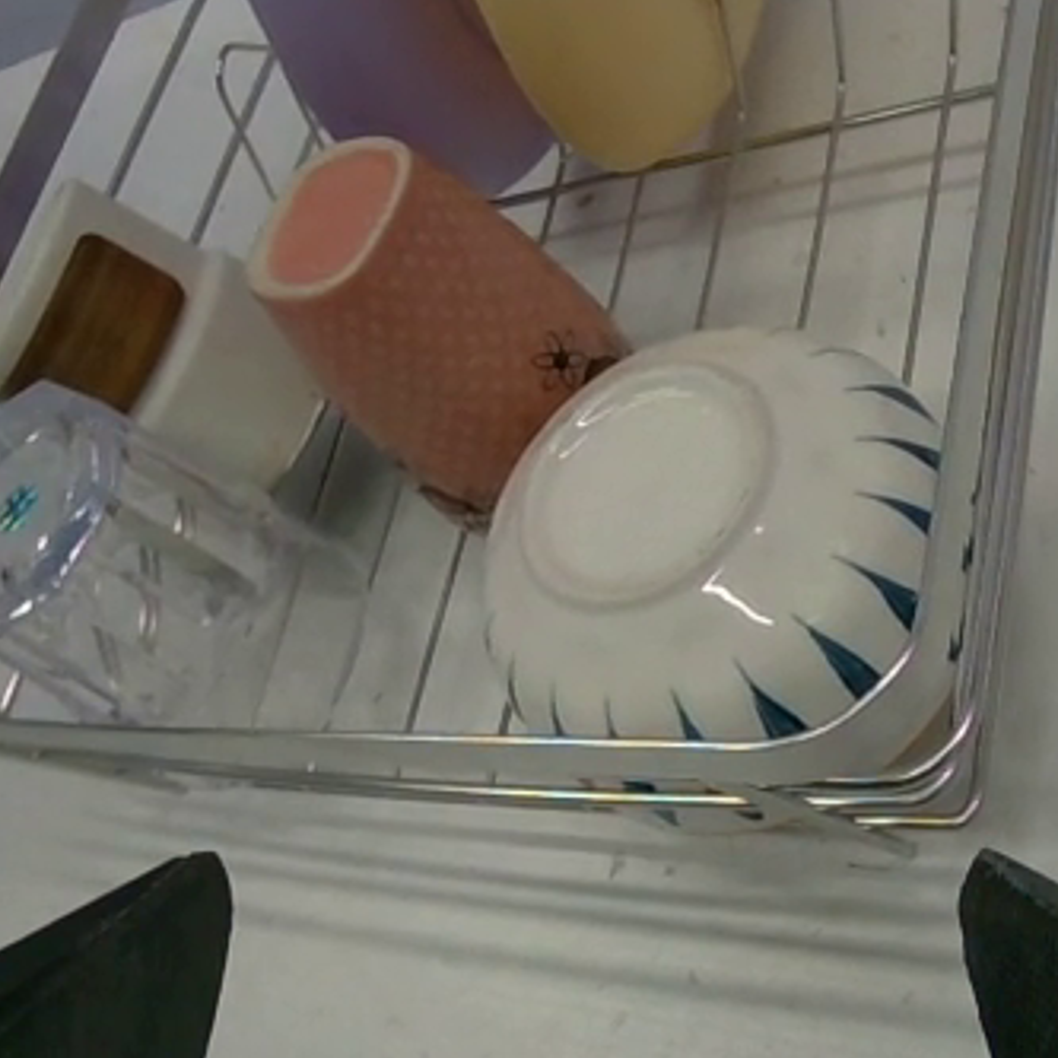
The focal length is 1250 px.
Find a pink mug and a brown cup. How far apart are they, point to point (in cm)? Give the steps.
Pink mug: at (430, 309), depth ≈ 26.7 cm
Brown cup: at (125, 322), depth ≈ 33.0 cm
Difference in the image plane ≈ 9.1 cm
Depth difference = 33.0 − 26.7 = 6.3 cm
Total distance = √(difference in the image plane² + depth difference²) = √(9.1² + 6.3²) = 11.1 cm
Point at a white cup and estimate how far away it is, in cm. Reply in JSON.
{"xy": [716, 535], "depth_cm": 22.8}
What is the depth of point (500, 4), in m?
0.267
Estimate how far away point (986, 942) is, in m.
0.139
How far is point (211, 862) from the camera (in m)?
0.144
